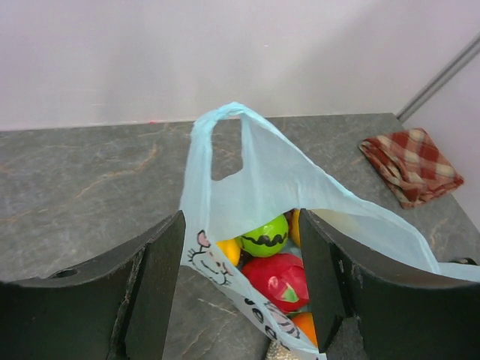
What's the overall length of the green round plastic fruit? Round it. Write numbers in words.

seven centimetres

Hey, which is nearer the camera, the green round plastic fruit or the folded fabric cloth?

the green round plastic fruit

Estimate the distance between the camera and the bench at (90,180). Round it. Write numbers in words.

fifty-one centimetres

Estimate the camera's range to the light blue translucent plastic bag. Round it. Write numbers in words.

thirty-seven centimetres

